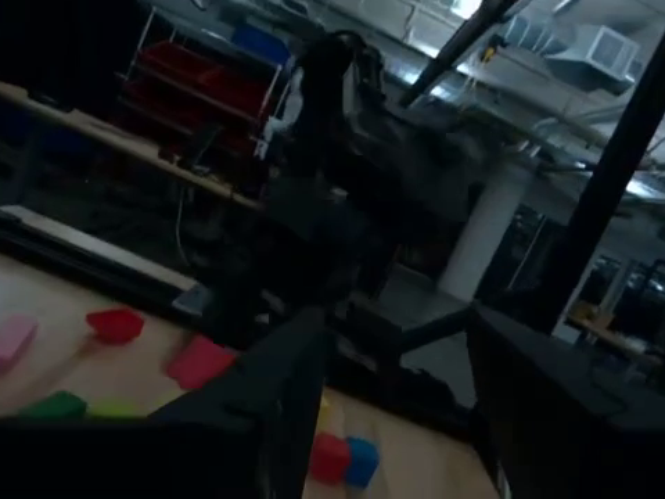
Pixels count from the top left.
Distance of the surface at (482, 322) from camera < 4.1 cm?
No
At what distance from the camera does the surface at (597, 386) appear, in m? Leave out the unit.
0.064
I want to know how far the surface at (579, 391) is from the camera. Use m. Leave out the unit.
0.063
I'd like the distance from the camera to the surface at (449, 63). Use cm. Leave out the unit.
367.6
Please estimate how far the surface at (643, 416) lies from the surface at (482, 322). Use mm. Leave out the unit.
42
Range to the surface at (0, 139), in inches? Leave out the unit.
126.4
